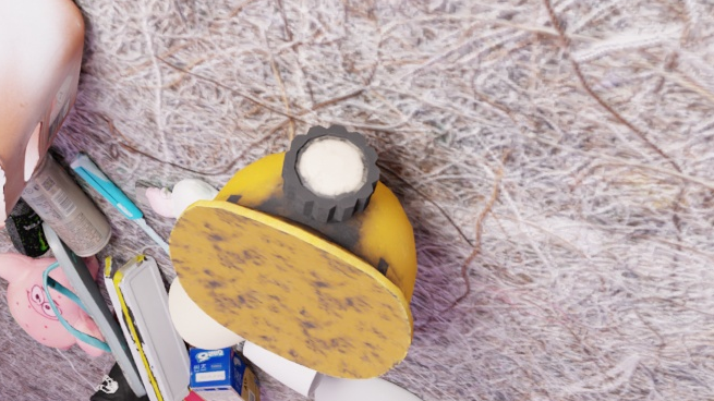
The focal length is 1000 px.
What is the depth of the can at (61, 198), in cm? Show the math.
Edges: (35, 172), (105, 247)
Real size across the view ≈ 11.1 cm
Apparent size = √((105 - 35)² + (247 - 172)²) = 103 px
Depth = focal length × real size / apparent size = 1000 × 11.1 / 103 = 107.8 cm
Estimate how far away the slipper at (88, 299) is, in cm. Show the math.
Edges: (45, 223), (145, 395)
Real size across the view ≈ 24.3 cm
Apparent size = √((145 - 45)² + (395 - 223)²) = 199 px
Depth = focal length × real size / apparent size = 1000 × 24.3 / 199 = 122.1 cm
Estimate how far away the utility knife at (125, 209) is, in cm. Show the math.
Edges: (74, 158), (168, 252)
Real size across the view ≈ 14.2 cm
Apparent size = √((168 - 74)² + (252 - 158)²) = 133 px
Depth = focal length × real size / apparent size = 1000 × 14.2 / 133 = 106.8 cm
